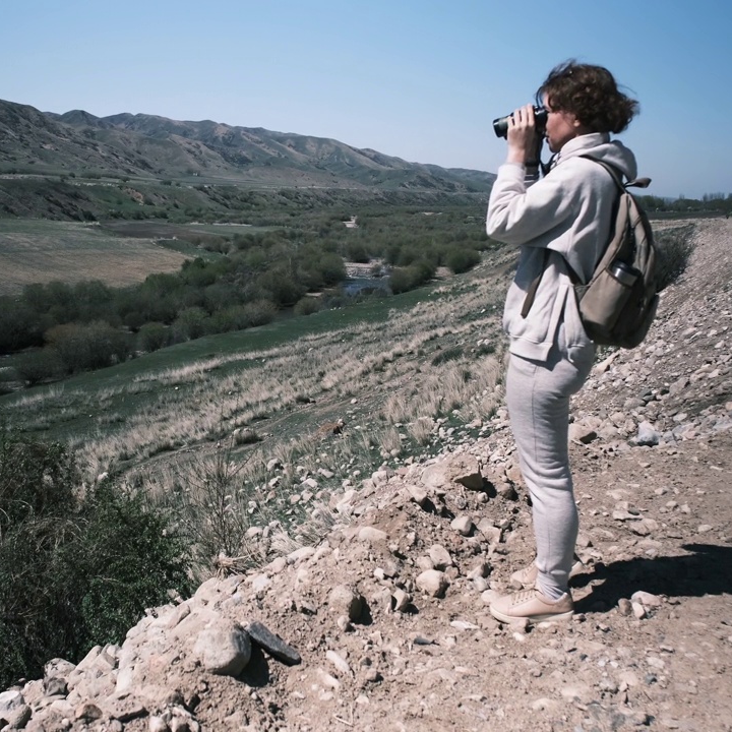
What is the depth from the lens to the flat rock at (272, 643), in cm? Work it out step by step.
Opposite edges: (244, 623), (298, 664)
Actual size across the line of sight ≈ 30.0 cm
Size in the image = √((298 − 244)² + (664 − 623)²) = 68 px
Focal length ≈ 680 px
Distance = focal length × actual size ÷ size in the image = 680 × 30.0 ÷ 68 = 300.0 cm
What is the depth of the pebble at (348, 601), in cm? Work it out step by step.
Opposite edges: (327, 604), (367, 604)
Actual size across the line of sight ≈ 18.9 cm
Size in the image = 367 − 327 = 40 px
Distance = focal length × actual size ÷ size in the image = 680 × 18.9 ÷ 40 = 321.3 cm
